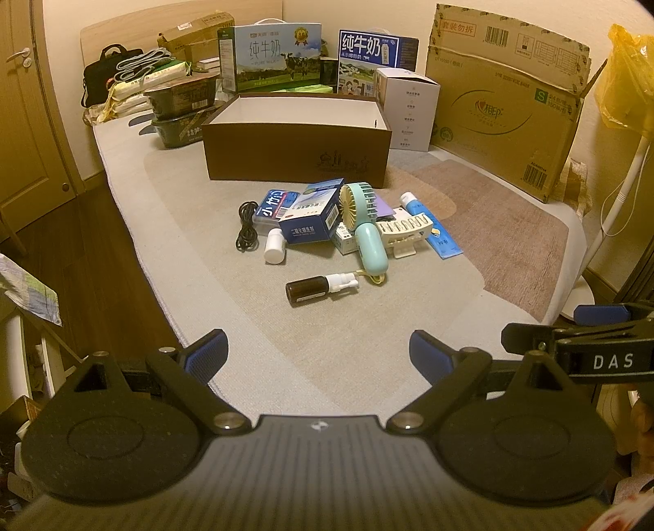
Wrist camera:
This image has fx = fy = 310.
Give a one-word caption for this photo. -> Clutter
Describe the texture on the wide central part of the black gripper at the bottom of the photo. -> It is covered in fine parallel ridges.
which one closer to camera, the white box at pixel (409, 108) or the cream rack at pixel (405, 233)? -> The cream rack
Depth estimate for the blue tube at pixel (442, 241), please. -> 444 millimeters
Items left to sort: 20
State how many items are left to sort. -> There are 20 items left to sort.
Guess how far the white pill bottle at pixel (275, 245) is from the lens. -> 393 millimeters
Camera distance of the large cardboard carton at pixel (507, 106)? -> 524 millimeters
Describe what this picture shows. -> A black gripper reaches toward a bed where small items, an open brown box and several other cartons are laid out.
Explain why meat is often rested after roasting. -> Resting helps the meat hold on to its juices when it is sliced.
